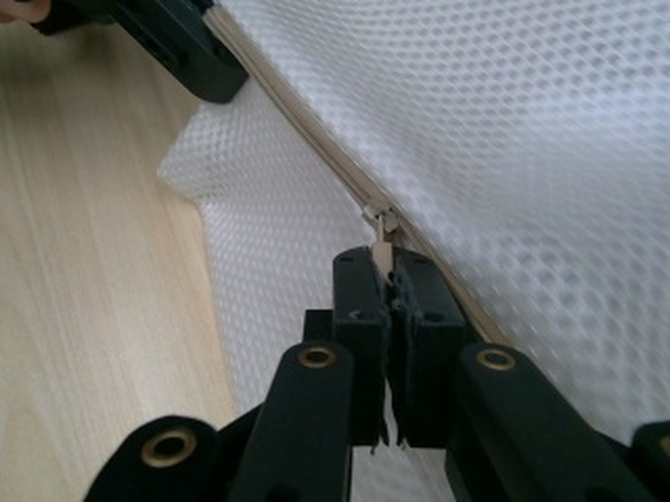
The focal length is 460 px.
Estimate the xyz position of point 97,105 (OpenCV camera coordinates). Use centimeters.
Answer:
(-11.4, -7.0, 21.6)

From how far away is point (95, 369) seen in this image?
152 millimetres

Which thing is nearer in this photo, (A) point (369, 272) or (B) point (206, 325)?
(A) point (369, 272)

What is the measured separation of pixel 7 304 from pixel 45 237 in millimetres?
29

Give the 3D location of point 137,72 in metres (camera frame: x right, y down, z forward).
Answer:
(-0.099, -0.090, 0.226)

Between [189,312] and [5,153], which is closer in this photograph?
[189,312]

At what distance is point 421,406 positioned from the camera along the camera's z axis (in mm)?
74

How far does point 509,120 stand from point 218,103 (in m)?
0.094

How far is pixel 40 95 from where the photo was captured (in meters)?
0.223

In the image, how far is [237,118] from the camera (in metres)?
0.155

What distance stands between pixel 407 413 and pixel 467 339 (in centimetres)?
1.6

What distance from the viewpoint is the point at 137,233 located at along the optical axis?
17.8cm

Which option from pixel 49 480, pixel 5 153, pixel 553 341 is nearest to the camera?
pixel 553 341

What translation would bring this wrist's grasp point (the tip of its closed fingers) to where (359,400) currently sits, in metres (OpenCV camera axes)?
(-0.005, 0.016, -0.037)

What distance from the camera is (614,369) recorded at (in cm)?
8.7

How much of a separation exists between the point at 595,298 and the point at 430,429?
0.047 meters

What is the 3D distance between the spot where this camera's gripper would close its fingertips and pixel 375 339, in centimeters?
3.9

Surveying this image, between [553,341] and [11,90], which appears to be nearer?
[553,341]

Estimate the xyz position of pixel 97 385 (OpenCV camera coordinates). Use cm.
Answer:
(-7.8, 4.5, 14.9)

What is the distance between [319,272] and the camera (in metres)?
0.127

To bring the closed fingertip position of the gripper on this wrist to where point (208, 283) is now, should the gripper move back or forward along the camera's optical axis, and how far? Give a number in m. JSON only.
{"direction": "forward", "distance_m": 0.052}

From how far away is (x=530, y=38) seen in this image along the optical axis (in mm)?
128

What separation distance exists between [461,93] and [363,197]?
0.180ft

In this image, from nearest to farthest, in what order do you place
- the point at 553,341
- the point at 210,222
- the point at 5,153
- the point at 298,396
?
the point at 298,396, the point at 553,341, the point at 210,222, the point at 5,153

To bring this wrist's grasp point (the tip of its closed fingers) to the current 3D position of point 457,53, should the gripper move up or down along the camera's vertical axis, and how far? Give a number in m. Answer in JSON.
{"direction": "up", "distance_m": 0.070}

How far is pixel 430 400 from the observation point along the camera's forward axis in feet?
0.241

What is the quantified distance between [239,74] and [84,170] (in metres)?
0.095
